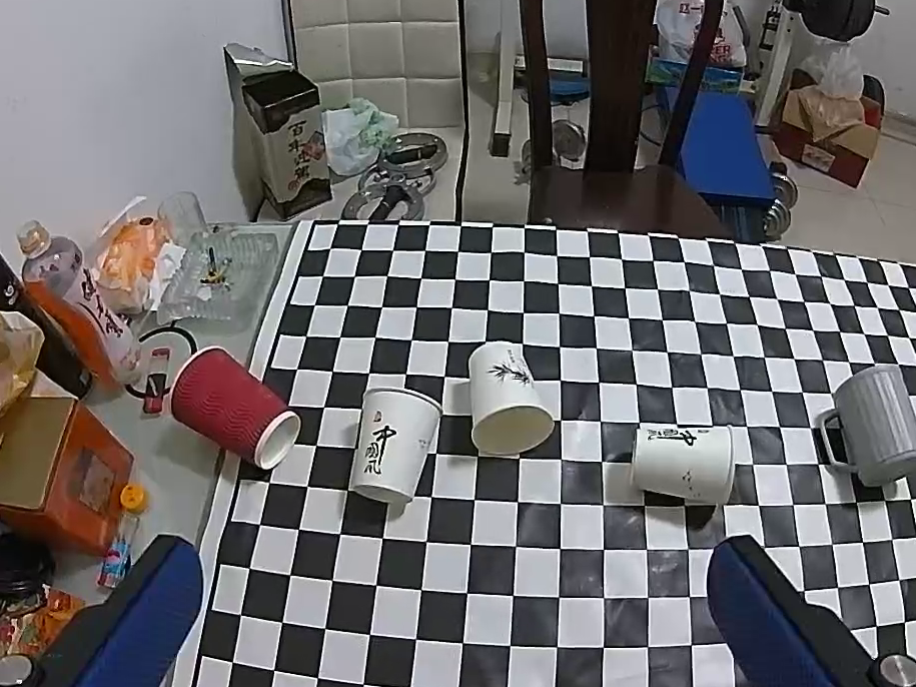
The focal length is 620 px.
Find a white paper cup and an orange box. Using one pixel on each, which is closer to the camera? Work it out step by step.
White paper cup: at (398, 424), depth ≈ 51.6 cm
Orange box: at (59, 474), depth ≈ 44.5 cm
Depths: 44.5 < 51.6
Answer: orange box
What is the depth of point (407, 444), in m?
0.51
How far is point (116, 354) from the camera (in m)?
0.58
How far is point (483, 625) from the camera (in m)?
0.47
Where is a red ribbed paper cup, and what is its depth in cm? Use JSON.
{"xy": [221, 401], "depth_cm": 52.4}
